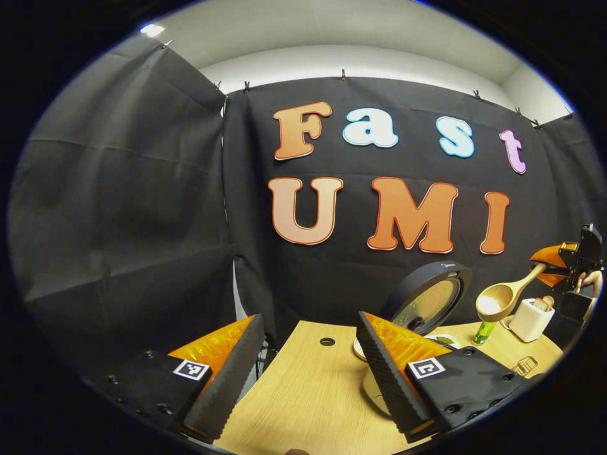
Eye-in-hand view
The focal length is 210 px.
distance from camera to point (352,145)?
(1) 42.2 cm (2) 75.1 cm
(2) 75.1 cm
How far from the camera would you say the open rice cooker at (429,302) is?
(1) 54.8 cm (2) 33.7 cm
(2) 33.7 cm
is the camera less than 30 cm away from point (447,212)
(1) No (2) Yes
(1) No
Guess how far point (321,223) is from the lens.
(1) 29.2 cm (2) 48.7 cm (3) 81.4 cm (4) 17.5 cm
(3) 81.4 cm
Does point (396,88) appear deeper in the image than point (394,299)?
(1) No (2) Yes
(2) Yes
